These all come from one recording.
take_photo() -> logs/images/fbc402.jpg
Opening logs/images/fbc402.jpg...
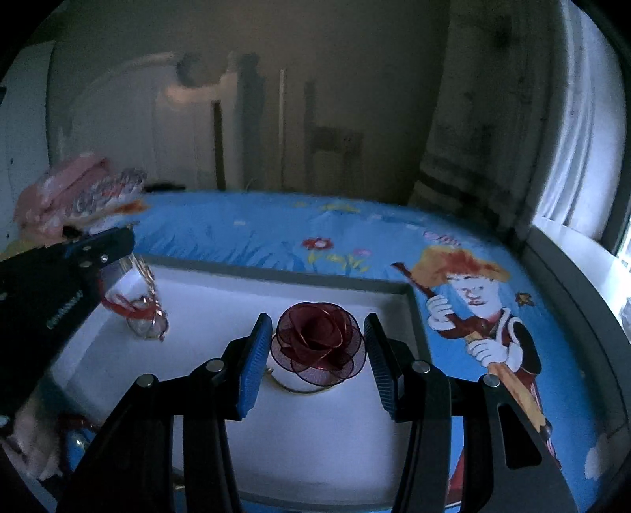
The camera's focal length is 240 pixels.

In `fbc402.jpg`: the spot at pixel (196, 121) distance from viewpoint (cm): 75
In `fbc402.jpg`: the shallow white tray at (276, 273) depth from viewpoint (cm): 21
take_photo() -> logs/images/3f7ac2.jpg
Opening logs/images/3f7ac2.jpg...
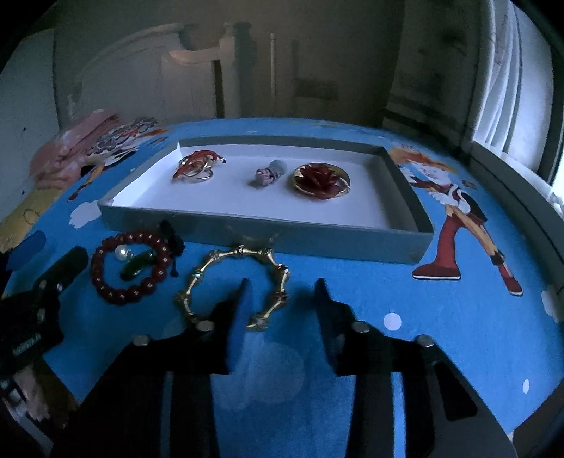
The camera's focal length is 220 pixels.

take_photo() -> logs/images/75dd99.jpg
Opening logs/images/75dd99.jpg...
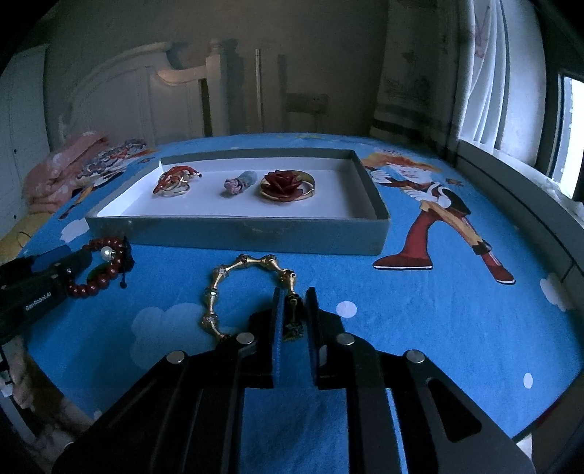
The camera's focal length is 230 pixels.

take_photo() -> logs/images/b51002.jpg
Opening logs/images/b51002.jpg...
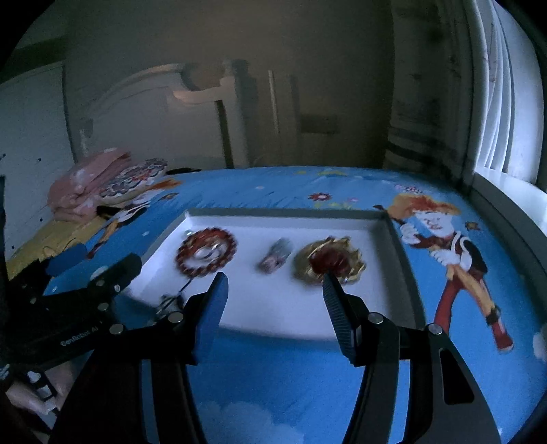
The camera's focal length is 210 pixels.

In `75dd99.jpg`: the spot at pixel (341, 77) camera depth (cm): 74
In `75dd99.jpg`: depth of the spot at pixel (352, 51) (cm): 66
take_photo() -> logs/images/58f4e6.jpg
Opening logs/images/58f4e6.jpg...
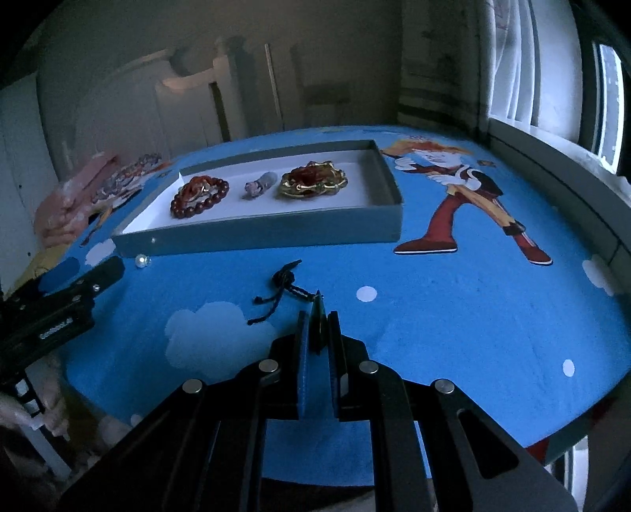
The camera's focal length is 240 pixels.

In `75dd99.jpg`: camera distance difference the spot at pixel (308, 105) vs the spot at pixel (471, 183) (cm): 53
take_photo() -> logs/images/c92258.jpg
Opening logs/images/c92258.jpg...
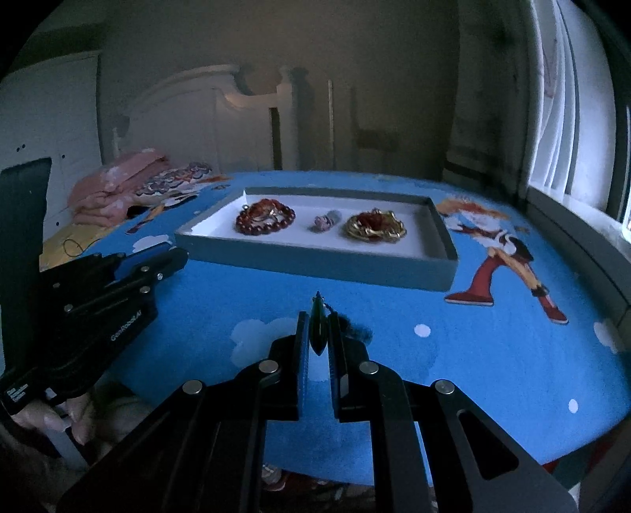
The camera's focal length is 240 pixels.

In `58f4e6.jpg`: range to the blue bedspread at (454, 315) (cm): 13
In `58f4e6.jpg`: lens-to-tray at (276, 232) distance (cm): 18
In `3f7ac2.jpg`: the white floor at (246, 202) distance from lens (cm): 20
